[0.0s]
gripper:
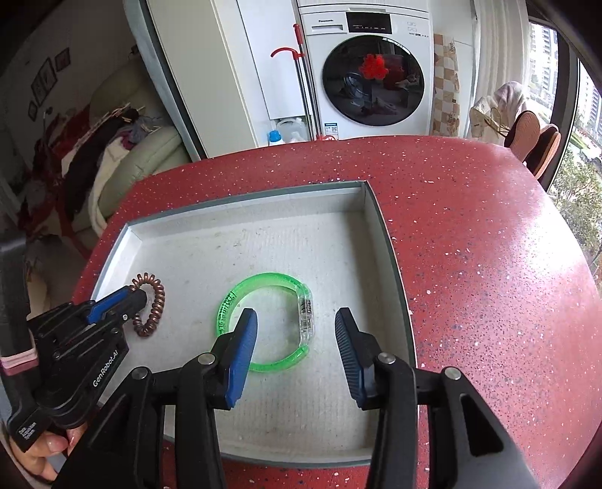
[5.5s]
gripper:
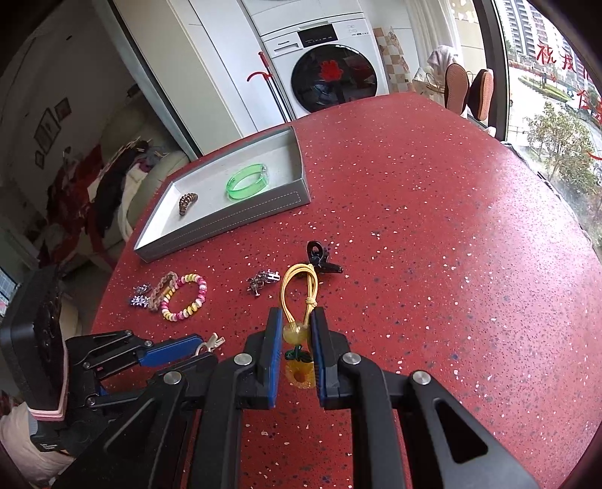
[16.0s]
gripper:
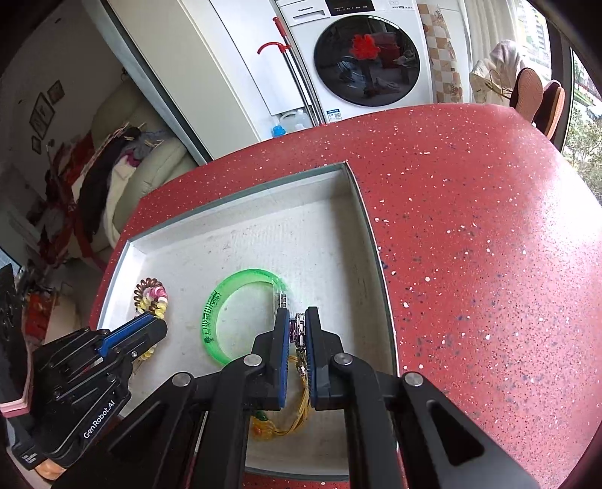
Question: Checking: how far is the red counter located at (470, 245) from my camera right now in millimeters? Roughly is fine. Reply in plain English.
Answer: From the viewpoint of this photo, the red counter located at (470, 245) is 136 millimeters away.

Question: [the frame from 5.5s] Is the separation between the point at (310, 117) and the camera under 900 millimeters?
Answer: yep

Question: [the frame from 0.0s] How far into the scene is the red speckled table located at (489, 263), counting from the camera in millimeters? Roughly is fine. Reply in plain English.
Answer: Along the camera's viewing axis, the red speckled table located at (489, 263) is 159 millimeters out.

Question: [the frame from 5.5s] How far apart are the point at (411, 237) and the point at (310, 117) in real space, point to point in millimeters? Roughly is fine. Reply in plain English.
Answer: The 3D distance between the point at (411, 237) and the point at (310, 117) comes to 439 millimeters.

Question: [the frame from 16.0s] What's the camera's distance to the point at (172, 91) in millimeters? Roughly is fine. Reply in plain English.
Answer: The image puts the point at (172, 91) at a depth of 669 millimeters.

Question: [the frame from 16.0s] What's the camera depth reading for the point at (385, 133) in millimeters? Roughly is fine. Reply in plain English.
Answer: The depth of the point at (385, 133) is 239 millimeters.

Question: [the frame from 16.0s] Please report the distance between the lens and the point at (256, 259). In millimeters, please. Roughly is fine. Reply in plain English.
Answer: From where the picture was taken, the point at (256, 259) is about 196 millimeters away.

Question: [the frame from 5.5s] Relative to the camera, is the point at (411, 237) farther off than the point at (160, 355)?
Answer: yep

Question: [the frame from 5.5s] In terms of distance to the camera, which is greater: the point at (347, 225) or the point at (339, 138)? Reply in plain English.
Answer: Of the pair the point at (347, 225) and the point at (339, 138), the one farther out is the point at (339, 138).

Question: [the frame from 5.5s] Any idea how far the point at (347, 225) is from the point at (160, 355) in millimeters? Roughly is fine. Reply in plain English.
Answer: The Euclidean distance from the point at (347, 225) to the point at (160, 355) measures 215 millimeters.

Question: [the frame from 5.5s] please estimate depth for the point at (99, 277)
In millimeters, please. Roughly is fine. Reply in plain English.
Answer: Measured from the camera, the point at (99, 277) is 1493 millimeters away.

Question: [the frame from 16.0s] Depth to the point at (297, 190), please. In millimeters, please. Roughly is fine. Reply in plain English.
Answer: The estimated depth of the point at (297, 190) from the camera is 199 millimeters.

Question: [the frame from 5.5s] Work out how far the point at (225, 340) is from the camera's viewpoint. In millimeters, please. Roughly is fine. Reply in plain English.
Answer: The range from the camera to the point at (225, 340) is 197 millimeters.

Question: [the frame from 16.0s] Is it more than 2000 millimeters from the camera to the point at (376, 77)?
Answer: nope

